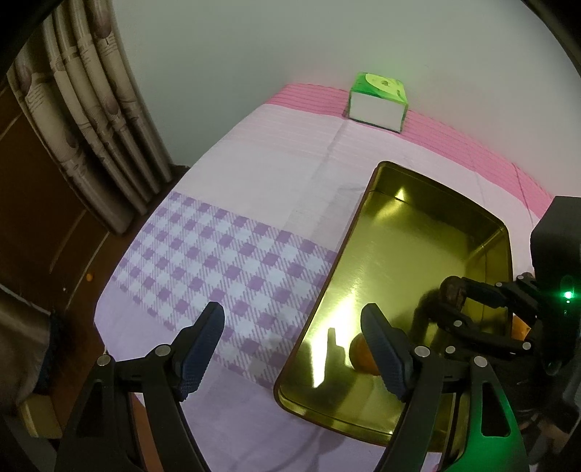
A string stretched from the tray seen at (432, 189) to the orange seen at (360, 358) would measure 0.182 m.
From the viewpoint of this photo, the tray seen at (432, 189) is 0.198 m away.
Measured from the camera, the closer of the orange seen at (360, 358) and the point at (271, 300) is the orange seen at (360, 358).
